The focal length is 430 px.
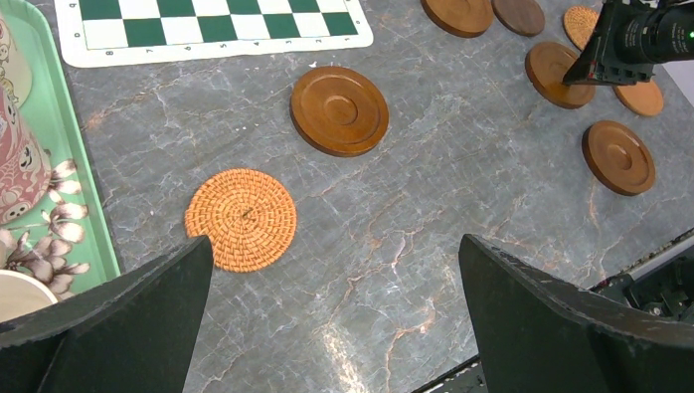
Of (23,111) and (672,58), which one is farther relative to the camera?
(672,58)

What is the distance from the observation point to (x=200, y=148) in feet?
1.337

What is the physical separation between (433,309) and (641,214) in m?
0.341

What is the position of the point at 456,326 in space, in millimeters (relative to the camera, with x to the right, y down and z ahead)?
(106, 126, 419)

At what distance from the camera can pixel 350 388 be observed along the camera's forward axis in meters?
0.367

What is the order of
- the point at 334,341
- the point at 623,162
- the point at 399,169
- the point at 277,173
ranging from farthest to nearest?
the point at 623,162
the point at 399,169
the point at 277,173
the point at 334,341

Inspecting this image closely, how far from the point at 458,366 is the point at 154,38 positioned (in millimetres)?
444

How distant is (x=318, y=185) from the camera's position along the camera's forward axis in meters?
0.431

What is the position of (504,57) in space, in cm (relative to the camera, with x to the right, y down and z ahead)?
(21.8, -19.3, 59.5)

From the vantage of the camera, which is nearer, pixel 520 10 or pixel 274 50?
pixel 274 50

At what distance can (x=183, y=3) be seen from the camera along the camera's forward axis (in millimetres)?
465

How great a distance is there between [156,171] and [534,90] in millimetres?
489

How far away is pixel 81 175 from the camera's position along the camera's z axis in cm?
35.6

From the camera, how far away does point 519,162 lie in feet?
1.726

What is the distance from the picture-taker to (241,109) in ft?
1.436

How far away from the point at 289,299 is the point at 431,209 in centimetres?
18.0

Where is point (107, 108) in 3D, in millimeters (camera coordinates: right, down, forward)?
(-223, -82, 395)

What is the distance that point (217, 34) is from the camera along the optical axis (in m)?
0.463

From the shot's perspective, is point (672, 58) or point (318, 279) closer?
point (318, 279)

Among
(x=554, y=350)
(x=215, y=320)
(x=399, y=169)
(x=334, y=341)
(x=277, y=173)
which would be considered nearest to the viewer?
(x=554, y=350)

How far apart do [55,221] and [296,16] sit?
1.105 feet

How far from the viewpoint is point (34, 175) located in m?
0.317

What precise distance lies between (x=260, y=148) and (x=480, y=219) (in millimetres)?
249
